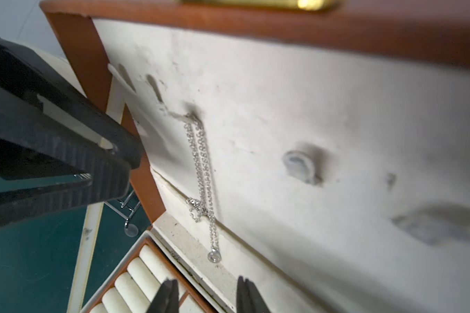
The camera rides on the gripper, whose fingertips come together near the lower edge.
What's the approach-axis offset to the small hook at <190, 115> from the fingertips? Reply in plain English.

The axial distance from the jaws to the small hook at <190, 115> is 36 millimeters.

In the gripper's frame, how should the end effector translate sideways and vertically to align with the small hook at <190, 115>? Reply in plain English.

In gripper coordinates, pointing the fingers straight at the small hook at <190, 115> calls for a shift of 5 millimeters left and 60 millimeters up.

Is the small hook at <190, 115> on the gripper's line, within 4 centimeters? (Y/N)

N.

